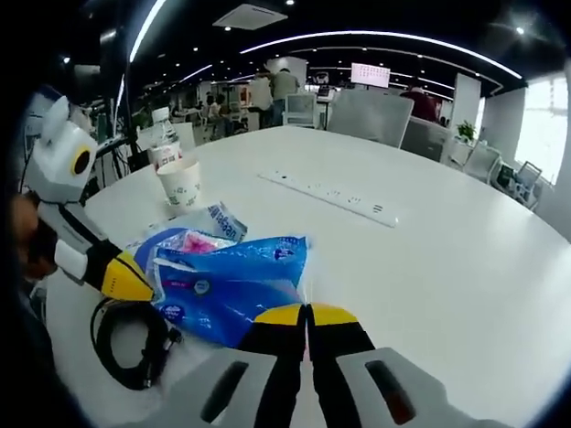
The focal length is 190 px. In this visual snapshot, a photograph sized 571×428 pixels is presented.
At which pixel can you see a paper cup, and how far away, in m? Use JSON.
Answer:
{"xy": [180, 185], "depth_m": 0.260}

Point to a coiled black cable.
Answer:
(130, 347)

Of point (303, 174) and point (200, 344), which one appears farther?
point (303, 174)

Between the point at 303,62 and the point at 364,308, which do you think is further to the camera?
the point at 303,62

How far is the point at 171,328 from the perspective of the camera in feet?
0.445

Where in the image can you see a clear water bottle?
(164, 141)

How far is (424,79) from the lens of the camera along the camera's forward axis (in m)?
3.162

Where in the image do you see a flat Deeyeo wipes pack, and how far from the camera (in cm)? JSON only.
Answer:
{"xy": [212, 219], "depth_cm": 27.1}

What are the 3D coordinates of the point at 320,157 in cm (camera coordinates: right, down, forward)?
(10.0, -16.2, 53.4)

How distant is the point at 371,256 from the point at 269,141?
24.42 inches

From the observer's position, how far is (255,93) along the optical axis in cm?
285.2

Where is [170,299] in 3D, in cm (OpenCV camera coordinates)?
(-10.3, 7.5, 13.8)

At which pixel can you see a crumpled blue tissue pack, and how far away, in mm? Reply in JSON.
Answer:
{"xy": [232, 285], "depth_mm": 138}

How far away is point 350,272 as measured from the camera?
20.2 centimetres

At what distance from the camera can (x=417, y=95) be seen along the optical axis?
1.475 m

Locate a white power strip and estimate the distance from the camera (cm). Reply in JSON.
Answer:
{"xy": [331, 196], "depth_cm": 34.5}

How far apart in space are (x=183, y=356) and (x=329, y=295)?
15.6 centimetres

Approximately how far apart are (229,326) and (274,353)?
8.1cm

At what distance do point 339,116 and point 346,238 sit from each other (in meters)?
0.941

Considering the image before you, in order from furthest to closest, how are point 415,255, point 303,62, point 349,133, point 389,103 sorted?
point 303,62 → point 349,133 → point 389,103 → point 415,255

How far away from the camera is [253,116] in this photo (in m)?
3.631

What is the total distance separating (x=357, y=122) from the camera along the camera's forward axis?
2.894 ft

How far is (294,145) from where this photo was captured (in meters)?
0.644
